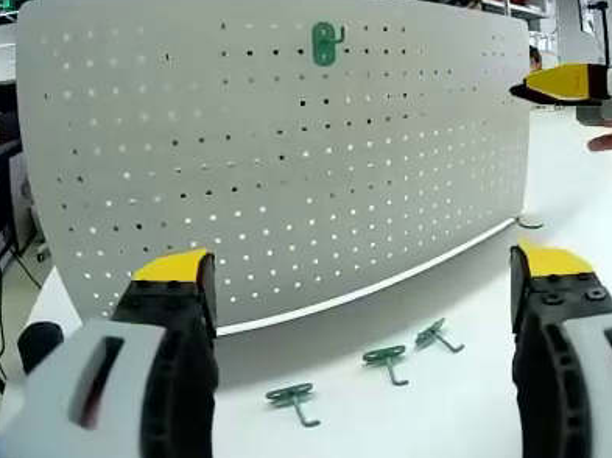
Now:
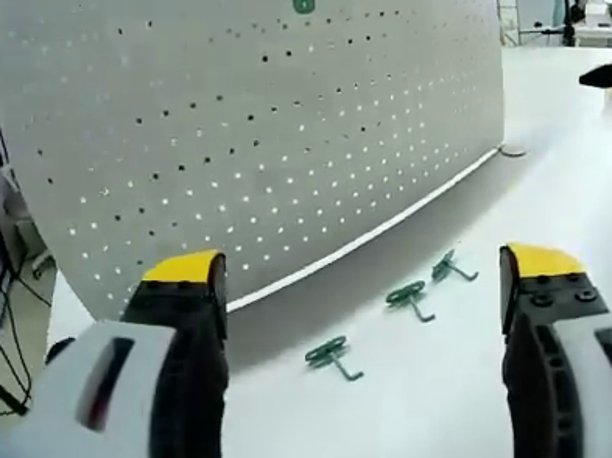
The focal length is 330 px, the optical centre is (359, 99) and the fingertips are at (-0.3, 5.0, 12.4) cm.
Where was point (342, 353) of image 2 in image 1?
[306, 399]
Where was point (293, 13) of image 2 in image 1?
[312, 64]
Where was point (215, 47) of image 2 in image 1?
[230, 89]
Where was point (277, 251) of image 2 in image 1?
[267, 291]
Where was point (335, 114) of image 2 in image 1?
[344, 168]
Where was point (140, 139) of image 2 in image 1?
[148, 163]
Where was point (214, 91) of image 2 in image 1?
[224, 129]
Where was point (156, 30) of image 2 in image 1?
[178, 64]
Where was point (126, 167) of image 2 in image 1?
[132, 185]
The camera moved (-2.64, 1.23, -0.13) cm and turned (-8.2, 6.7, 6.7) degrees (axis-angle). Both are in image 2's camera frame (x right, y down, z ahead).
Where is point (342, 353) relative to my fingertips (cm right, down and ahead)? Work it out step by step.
In image 1: (306, 399)
Lens distortion: significant, but it mostly cancels in the depth
With the camera's turn undone = (306, 399) rotated by (8.2, -6.7, -6.7) degrees = (304, 332)
Shift in x = 304 - 342 = -38 px
Pixels from centre = 304 - 359 = -55 px
Depth = (focal length * move right - pixels from centre * move ahead) / shift = (330 * (-2.64) - (-55) * (-0.13)) / (-38) = (-871.2 - 7.15) / (-38) = -878.35 / (-38) = 23.1 cm
Right of the camera ≈ -1.5 cm
Down from the camera ≈ 22.7 cm
From the fingertips = (right, down, depth) - fingertips = (-1.5, 22.7, 23.1) - (-0.3, 5.0, 12.4) = (-1.2, 17.7, 10.7) cm
Would the fingertips close on that exact spot? no
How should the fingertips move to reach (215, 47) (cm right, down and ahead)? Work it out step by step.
In image 1: (230, 89)
Lens distortion: too large to triangulate
Depth ≈ 26.9 cm
Right of the camera ≈ -12.7 cm
Down from the camera ≈ -4.6 cm
From the fingertips = (right, down, depth) - fingertips = (-12.7, -4.6, 26.9) - (-0.3, 5.0, 12.4) = (-12.4, -9.6, 14.5) cm
Would the fingertips close on that exact spot? no
